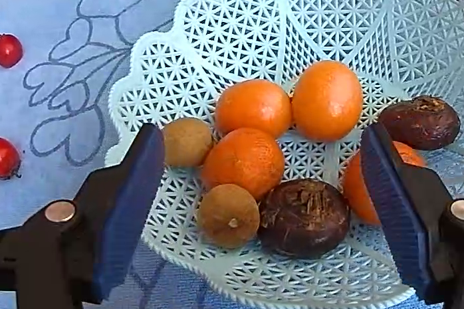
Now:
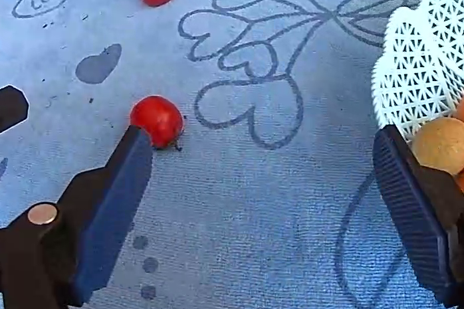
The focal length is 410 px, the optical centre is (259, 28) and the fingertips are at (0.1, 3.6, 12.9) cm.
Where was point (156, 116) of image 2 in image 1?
out of view
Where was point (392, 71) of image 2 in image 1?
[141, 86]
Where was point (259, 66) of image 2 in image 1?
[76, 101]
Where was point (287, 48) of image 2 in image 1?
[98, 83]
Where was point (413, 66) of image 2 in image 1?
[172, 79]
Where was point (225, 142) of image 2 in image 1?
[49, 165]
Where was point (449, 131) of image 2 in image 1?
[176, 128]
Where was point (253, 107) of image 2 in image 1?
[69, 135]
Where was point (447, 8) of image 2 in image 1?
[208, 22]
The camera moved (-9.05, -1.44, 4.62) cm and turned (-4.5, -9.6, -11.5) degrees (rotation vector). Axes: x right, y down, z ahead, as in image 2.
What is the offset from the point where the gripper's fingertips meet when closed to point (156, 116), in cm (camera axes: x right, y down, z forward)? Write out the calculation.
Same point in image 1: out of view, so can't triangulate
Depth ≈ 19.8 cm
Right of the camera ≈ -5.1 cm
Down from the camera ≈ 4.5 cm
From the fingertips = (right, down, depth) − fingertips = (-5.1, 4.5, 19.8) − (0.1, 3.6, 12.9) = (-5.2, 0.9, 6.9) cm
Between the fingers? no
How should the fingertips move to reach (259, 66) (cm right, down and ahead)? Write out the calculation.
Same point in image 1: (76, 101)
Lens distortion: too large to triangulate
Depth ≈ 24.6 cm
Right of the camera = (x − centre x) × depth / focal length = (259 − 259) × 24.6 / 410 = 0.0 cm
Down from the camera = (y − centre y) × depth / focal length = (66 − 28) × 24.6 / 410 = 2.3 cm
From the fingertips = (right, down, depth) − fingertips = (0.0, 2.3, 24.6) − (0.1, 3.6, 12.9) = (-0.1, -1.3, 11.7) cm
Between the fingers? no
